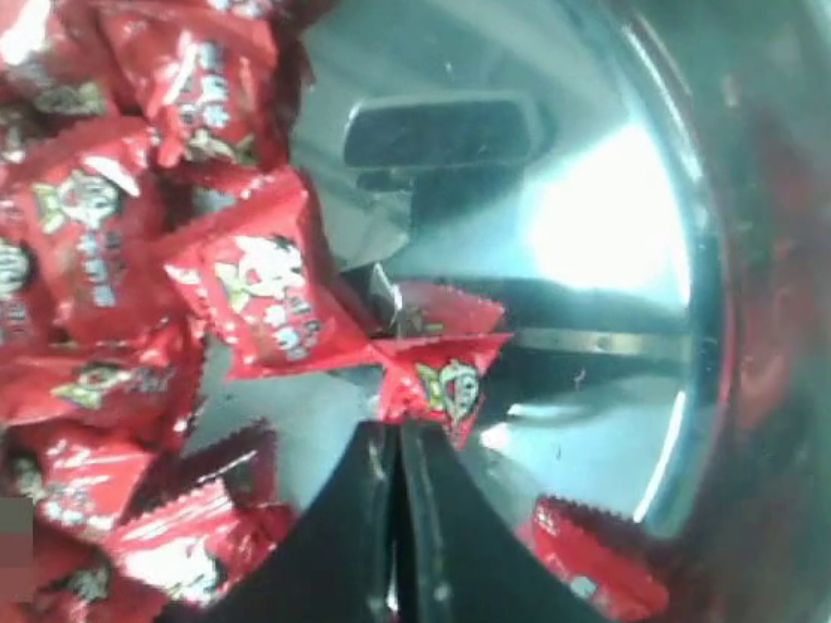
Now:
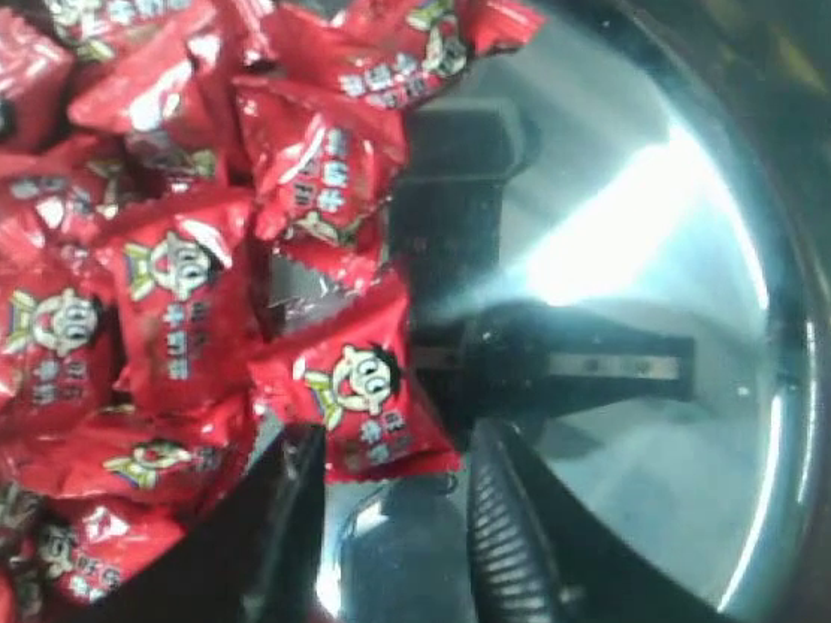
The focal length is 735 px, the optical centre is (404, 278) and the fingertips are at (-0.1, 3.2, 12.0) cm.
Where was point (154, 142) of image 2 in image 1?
[31, 77]
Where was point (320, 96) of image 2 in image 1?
[182, 10]
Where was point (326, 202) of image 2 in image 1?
[212, 118]
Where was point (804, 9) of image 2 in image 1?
out of view
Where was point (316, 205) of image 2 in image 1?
[202, 122]
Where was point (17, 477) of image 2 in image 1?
out of view
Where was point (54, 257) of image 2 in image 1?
out of view
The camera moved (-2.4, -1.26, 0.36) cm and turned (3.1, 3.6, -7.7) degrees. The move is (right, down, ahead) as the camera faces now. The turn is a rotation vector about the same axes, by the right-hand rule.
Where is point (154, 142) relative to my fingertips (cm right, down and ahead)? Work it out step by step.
In image 1: (31, 77)
Lens distortion: small
Without the rotation = (31, 77) rotated by (-3.1, -3.6, 7.7) degrees = (6, 61)
Shift in x = 6 - 154 = -148 px
Pixels from centre = 6 - 404 = -398 px
Depth = (focal length · move right - pixels from centre · move ahead) / shift = (735 · (-2.4) - (-398) · 0.36) / (-148) = (-1764 - (-143.28)) / (-148) = -1620.72 / (-148) = 11.0 cm
Right of the camera = (x - centre x) · depth / focal length = (154 - 404) · 11.0 / 735 = -3.7 cm
Down from the camera = (y - centre y) · depth / focal length = (142 - 278) · 11.0 / 735 = -2.0 cm
From the fingertips = (right, down, depth) - fingertips = (-3.7, -2.0, 11.0) - (-0.1, 3.2, 12.0) = (-3.6, -5.2, -1.0) cm
Would closing now pinch that exact spot? no
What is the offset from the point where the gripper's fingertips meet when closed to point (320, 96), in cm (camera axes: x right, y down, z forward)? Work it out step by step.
In image 1: (182, 10)
Lens distortion: small
Without the rotation = (182, 10) rotated by (-3.1, -3.6, 7.7) degrees = (171, 19)
Shift in x = 171 - 320 = -149 px
Pixels from centre = 171 - 404 = -233 px
Depth = (focal length · move right - pixels from centre · move ahead) / shift = (735 · (-2.4) - (-233) · 0.36) / (-149) = (-1764 - (-83.88)) / (-149) = -1680.12 / (-149) = 11.3 cm
Right of the camera = (x - centre x) · depth / focal length = (320 - 404) · 11.3 / 735 = -1.3 cm
Down from the camera = (y - centre y) · depth / focal length = (96 - 278) · 11.3 / 735 = -2.8 cm
From the fingertips = (right, down, depth) - fingertips = (-1.3, -2.8, 11.3) - (-0.1, 3.2, 12.0) = (-1.2, -6.0, -0.7) cm
Would closing now pinch that exact spot? no
